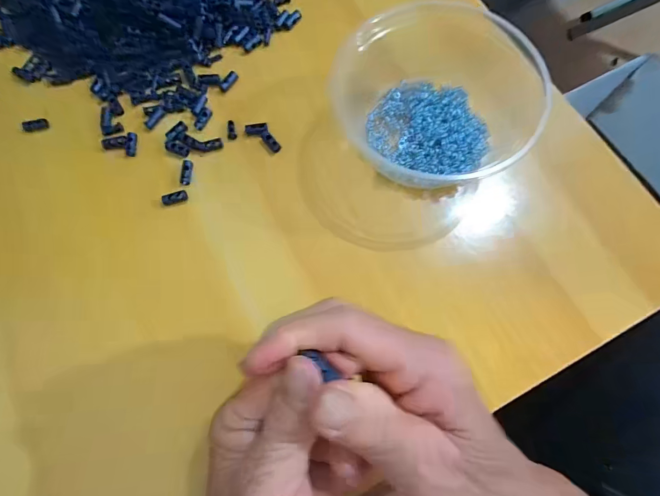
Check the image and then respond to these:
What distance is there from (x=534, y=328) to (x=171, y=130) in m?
0.311

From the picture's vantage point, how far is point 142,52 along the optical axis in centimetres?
30.1

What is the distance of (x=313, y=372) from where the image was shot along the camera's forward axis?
0.457ft

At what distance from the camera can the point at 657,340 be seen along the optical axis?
322mm

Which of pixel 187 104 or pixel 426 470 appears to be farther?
pixel 187 104

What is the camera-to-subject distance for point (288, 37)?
0.318 meters

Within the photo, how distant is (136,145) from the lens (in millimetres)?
289

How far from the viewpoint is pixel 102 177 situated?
28.6 cm

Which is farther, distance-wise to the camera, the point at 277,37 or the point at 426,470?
the point at 277,37

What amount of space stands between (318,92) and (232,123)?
0.250 ft

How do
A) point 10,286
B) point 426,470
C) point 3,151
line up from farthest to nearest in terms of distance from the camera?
1. point 3,151
2. point 10,286
3. point 426,470

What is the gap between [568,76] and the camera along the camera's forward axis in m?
0.964

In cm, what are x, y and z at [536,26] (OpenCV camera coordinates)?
(53.3, -57.0, 92.6)

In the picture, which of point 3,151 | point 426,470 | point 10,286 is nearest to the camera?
point 426,470

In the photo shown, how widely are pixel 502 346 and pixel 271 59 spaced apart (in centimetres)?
29.2

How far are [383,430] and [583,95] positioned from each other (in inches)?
29.99

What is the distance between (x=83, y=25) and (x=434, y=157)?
0.312 metres

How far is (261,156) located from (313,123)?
2.04 inches

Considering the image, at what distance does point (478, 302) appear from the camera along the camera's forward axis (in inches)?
9.91

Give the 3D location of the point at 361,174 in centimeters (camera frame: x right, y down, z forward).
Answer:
(2.5, -5.8, 28.4)

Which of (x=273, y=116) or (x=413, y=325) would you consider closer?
(x=413, y=325)

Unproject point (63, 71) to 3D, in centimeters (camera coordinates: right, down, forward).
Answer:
(-22.7, -15.0, 30.7)

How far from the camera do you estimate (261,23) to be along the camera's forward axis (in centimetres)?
31.8
